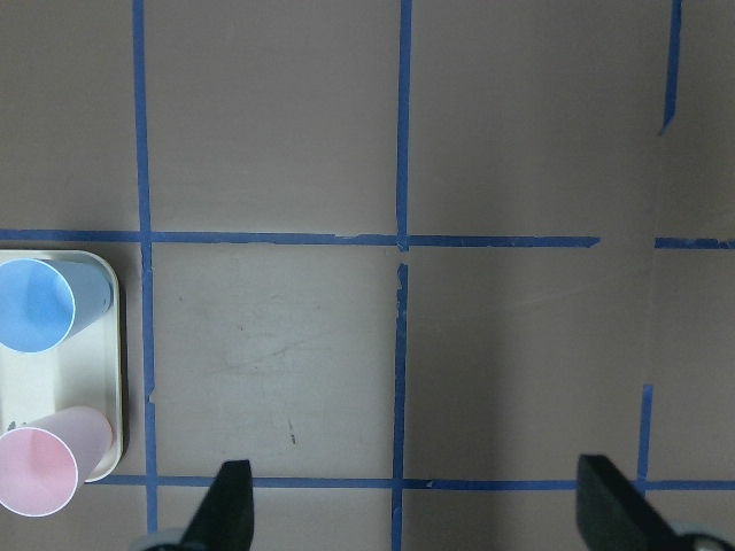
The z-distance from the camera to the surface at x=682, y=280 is fifty centimetres.
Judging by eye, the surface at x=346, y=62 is forty-seven centimetres from the camera.
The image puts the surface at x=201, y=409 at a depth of fifty-one centimetres.
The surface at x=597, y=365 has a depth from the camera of fifty-one centimetres.
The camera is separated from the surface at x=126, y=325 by fifty centimetres.
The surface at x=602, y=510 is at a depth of twelve centimetres.
